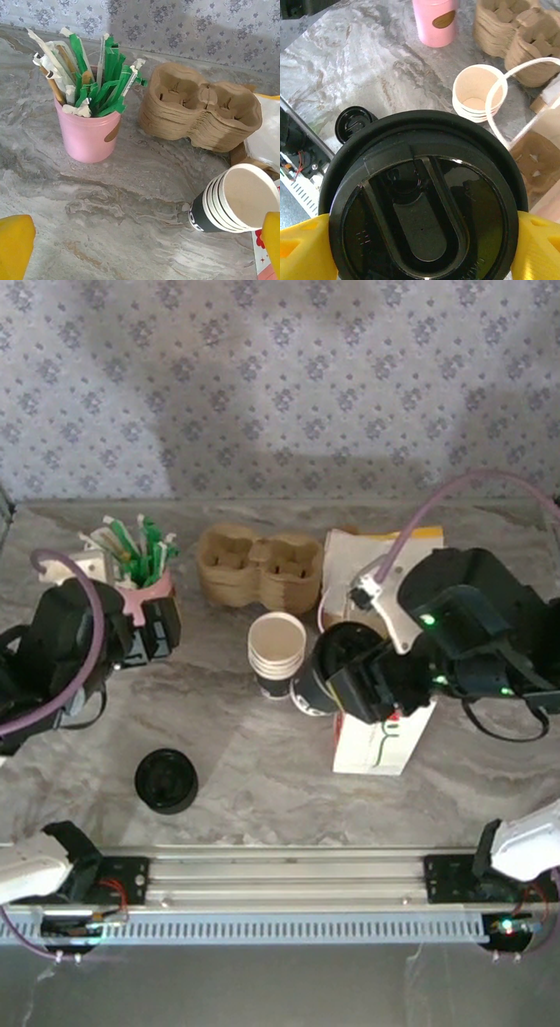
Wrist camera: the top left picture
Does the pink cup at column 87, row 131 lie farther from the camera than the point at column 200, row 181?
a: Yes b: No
b
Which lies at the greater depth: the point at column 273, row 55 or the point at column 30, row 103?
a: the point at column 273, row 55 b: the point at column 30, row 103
a
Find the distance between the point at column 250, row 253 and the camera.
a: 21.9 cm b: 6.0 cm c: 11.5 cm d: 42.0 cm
d
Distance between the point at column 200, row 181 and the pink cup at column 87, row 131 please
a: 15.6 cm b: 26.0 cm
b
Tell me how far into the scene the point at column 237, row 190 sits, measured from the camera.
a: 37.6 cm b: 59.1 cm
a
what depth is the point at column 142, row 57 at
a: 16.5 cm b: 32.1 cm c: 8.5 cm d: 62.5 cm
d
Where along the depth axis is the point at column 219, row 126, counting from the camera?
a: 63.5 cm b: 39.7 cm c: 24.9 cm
b
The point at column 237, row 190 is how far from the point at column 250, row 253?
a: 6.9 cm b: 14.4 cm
b
